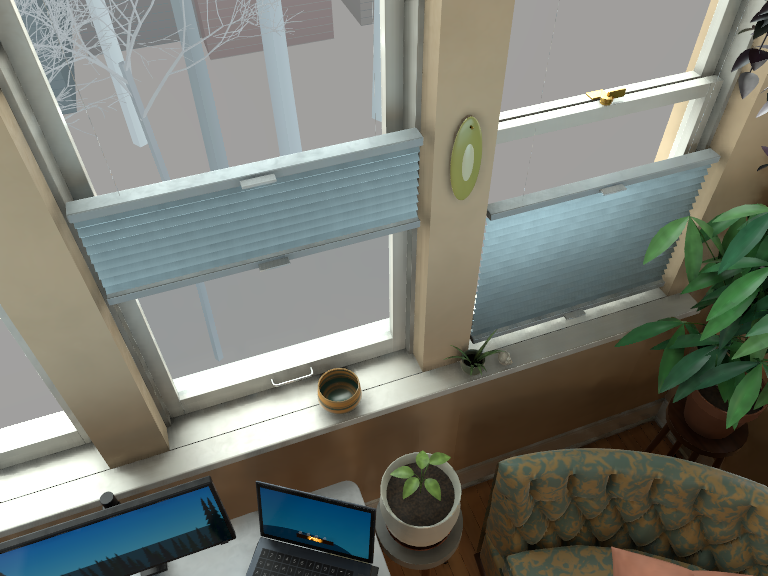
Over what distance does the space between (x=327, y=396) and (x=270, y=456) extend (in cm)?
29.2

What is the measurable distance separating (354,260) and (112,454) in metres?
10.53

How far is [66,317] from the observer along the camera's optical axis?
133.5 centimetres

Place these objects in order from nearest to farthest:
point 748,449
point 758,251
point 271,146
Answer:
point 758,251, point 748,449, point 271,146

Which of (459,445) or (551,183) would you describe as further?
(551,183)

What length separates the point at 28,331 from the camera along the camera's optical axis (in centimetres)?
132.6

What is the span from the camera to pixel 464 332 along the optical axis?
188.3 cm

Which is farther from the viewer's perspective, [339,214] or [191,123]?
[191,123]

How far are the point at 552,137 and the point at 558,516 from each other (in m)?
14.17

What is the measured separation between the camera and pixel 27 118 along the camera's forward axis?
44.29 inches

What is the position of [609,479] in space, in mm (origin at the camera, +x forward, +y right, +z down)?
(1834, 648, 550)

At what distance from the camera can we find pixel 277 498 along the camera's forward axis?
5.227 feet

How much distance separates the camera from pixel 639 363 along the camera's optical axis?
7.988 feet

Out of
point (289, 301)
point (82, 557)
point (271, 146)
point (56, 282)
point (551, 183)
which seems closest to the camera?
point (56, 282)

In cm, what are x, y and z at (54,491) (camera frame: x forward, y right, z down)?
(169.6, -87.5, 54.1)

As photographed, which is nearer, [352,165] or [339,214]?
[352,165]

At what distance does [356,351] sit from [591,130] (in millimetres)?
14670

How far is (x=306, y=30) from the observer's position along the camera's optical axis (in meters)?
18.18

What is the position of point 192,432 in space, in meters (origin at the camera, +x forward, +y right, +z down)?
(1.814, -0.544, 0.410)

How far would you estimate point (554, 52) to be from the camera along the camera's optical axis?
17866mm

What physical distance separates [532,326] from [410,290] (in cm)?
50.8

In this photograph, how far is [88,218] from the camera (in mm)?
1206

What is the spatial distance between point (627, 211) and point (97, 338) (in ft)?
4.65
